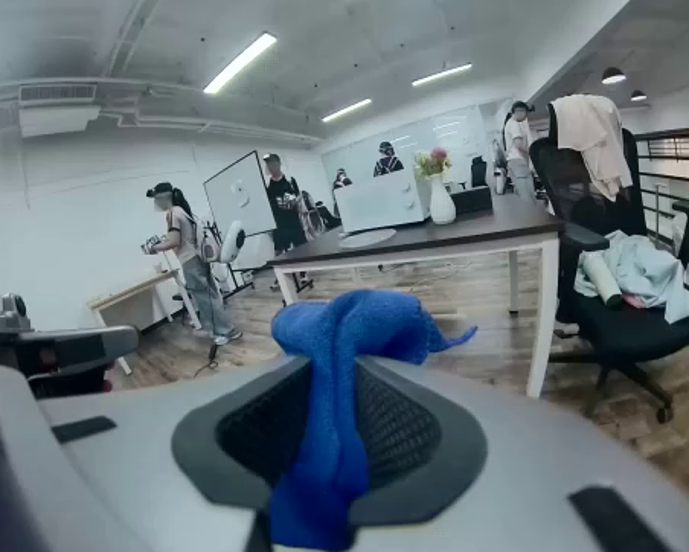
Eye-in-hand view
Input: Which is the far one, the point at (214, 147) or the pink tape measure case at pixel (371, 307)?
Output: No pink tape measure case in view.
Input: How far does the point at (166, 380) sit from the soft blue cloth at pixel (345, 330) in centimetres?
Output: 227
